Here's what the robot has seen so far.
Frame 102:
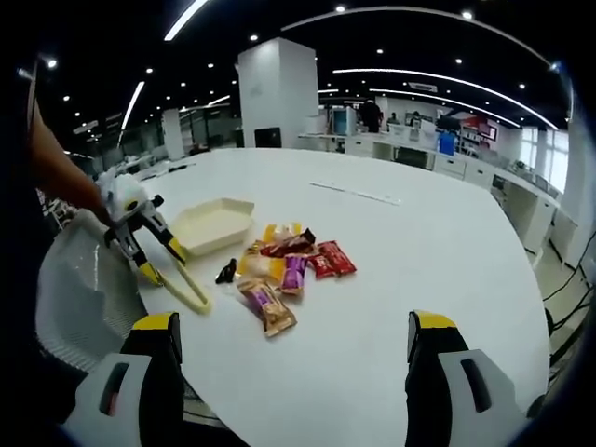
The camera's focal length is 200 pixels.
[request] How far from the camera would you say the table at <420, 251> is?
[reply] The camera is 31.3 cm from the table at <420, 251>.
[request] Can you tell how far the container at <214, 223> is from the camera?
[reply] Roughly 43.5 cm from the viewpoint.
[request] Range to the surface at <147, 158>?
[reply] Maybe 402.5 cm.
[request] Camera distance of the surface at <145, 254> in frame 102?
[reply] It's 34.6 cm away.
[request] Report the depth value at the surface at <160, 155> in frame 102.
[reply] Maybe 467.9 cm.
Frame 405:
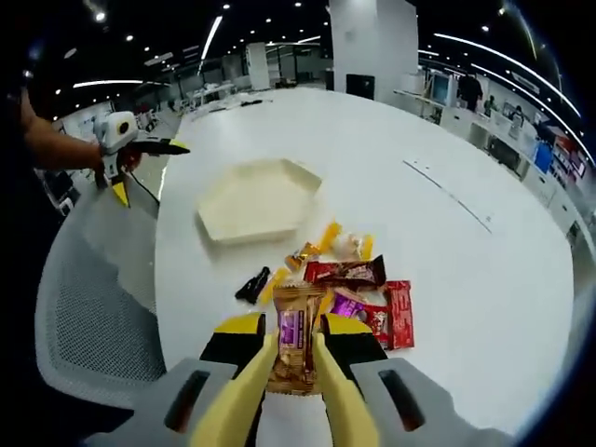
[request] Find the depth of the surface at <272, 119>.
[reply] It's about 71.6 cm away.
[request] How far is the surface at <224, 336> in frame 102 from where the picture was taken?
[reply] Roughly 20.1 cm from the viewpoint.
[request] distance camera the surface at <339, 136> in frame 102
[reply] Around 235.1 cm.
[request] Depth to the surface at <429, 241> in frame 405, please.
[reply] Depth: 25.3 cm.
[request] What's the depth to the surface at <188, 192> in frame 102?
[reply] About 68.2 cm from the camera.
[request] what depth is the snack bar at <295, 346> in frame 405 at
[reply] I'd say 10.7 cm.
